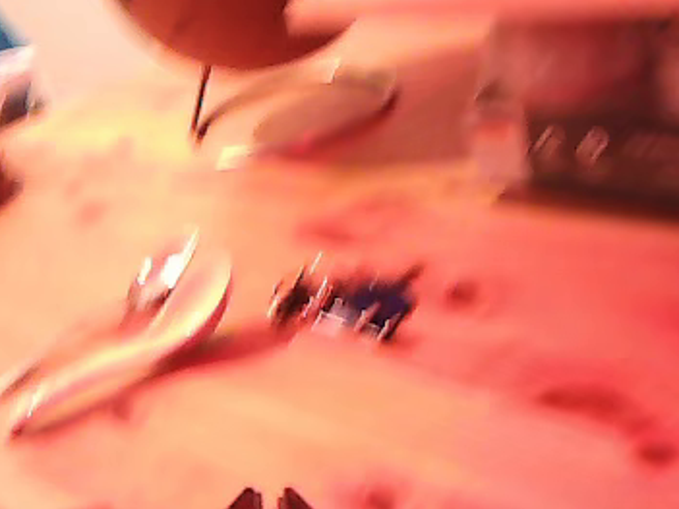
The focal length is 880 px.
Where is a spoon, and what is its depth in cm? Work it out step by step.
Position in the image: (192, 312)
Edge pixels: (20, 434), (231, 283)
Size in the image = √((231 - 20)² + (434 - 283)²) = 259 px
Real size ≈ 14.2 cm
Depth = focal length · real size / size in the image = 880 · 14.2 / 259 = 48.2 cm
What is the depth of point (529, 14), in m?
0.48
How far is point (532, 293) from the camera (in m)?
0.45
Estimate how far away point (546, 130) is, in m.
0.52
